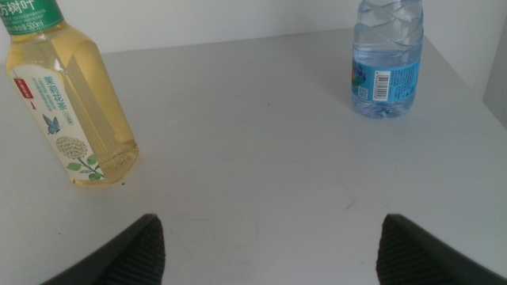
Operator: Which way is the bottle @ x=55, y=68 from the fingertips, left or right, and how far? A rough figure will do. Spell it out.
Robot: one hundred fifty-seven millimetres left
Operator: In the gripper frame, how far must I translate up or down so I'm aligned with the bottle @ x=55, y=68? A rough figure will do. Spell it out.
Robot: twenty-nine millimetres up
